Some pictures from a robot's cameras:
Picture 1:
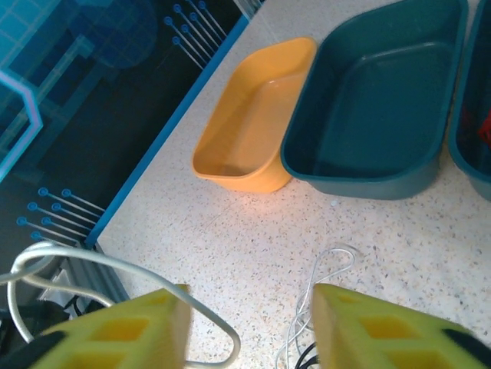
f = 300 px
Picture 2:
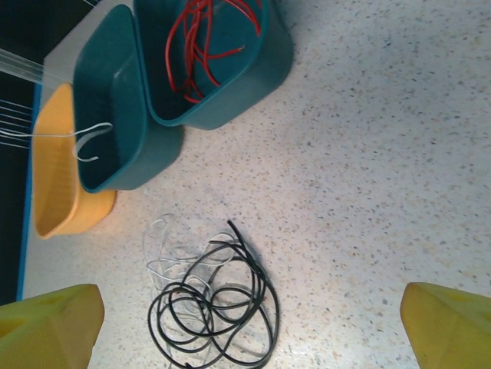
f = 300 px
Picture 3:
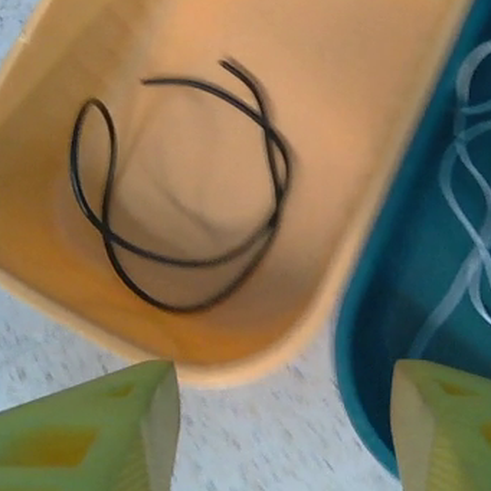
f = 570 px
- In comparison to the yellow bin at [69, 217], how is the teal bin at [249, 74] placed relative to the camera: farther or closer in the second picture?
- Closer.
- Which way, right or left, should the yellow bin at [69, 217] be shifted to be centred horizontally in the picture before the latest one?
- Right.
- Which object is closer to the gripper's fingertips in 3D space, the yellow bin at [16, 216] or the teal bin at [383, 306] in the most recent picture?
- The teal bin.
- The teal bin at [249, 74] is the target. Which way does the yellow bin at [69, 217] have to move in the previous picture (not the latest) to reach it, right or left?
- Right.
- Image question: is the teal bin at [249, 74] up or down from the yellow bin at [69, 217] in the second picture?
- Up.
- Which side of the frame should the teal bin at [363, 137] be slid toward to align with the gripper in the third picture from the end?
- Left.
